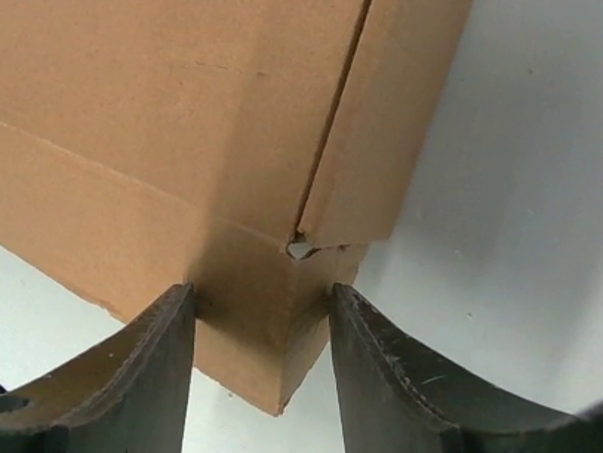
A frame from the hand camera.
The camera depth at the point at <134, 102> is 0.151 metres.
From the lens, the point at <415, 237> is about 0.167 metres away.
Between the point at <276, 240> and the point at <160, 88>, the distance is 0.051 metres.
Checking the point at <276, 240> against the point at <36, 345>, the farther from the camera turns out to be the point at <36, 345>.
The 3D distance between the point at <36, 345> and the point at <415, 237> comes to 0.171 metres.
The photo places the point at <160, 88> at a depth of 0.146 metres.
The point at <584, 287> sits 0.148 metres from the camera.
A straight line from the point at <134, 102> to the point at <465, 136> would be 0.090 metres long.
